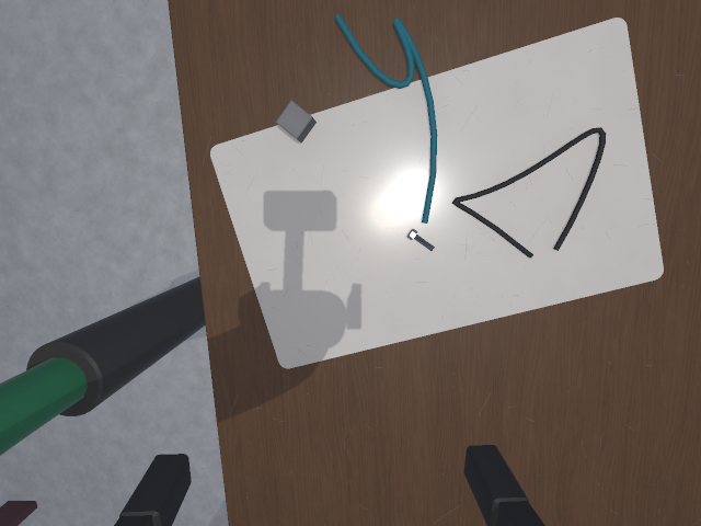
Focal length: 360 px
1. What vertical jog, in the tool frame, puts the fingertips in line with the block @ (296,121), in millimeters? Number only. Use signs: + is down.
-117
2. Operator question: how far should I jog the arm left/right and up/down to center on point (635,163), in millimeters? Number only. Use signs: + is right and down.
[292, -79]
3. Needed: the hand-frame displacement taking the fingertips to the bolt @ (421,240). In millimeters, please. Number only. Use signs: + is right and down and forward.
[91, -5, 275]
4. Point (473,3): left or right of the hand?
right
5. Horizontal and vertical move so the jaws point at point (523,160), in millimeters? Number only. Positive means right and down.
[188, -82]
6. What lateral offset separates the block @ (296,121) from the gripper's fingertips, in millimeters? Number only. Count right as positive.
-30
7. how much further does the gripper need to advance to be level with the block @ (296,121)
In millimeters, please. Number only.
279
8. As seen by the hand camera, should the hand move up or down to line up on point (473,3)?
up
